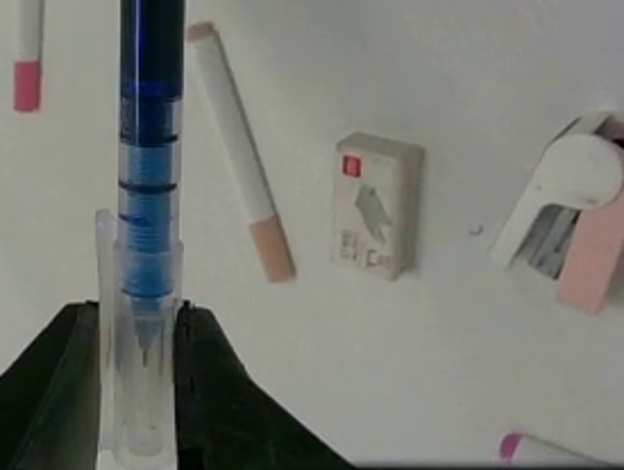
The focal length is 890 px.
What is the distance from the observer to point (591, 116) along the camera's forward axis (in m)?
0.315

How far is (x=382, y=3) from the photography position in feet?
1.126

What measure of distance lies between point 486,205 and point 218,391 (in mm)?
262

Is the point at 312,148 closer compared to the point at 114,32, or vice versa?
the point at 312,148

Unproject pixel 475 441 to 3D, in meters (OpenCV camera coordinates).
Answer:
(0.068, 0.088, 0.396)

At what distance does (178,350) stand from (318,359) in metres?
0.311

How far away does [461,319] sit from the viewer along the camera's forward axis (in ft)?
1.237

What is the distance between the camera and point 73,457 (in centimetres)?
10.5

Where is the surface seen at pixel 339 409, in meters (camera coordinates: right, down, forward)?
(0.012, 0.083, 0.431)

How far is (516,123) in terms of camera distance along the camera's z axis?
13.14 inches

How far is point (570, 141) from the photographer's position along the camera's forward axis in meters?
0.300

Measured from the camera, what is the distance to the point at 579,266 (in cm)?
31.8

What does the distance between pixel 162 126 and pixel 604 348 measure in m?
0.259

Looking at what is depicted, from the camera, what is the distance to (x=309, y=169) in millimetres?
389

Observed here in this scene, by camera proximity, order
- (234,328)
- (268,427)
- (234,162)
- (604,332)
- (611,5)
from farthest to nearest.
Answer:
(234,328), (234,162), (604,332), (611,5), (268,427)

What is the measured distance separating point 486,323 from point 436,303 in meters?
0.022

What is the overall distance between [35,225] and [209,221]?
0.137 meters

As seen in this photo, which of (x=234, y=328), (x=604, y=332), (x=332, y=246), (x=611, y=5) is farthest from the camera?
(x=234, y=328)

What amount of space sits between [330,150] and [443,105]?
0.184ft

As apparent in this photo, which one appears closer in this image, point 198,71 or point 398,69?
point 398,69

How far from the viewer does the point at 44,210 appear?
50.0cm

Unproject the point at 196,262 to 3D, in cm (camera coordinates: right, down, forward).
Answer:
(-5.9, 1.4, 44.7)

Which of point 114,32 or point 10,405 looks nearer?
point 10,405
